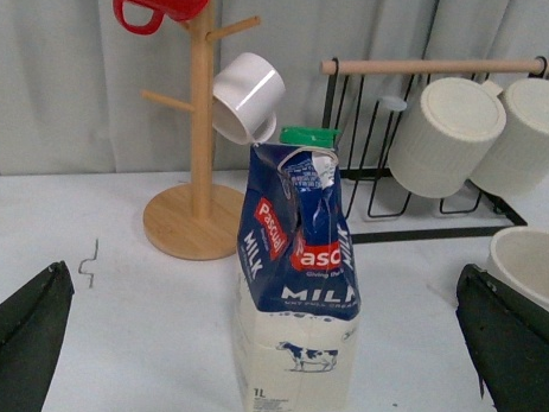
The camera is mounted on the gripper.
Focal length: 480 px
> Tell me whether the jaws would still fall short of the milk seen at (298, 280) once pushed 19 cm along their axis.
No
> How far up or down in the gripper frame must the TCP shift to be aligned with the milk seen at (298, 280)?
11.4 cm down
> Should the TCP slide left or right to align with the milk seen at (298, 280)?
Right
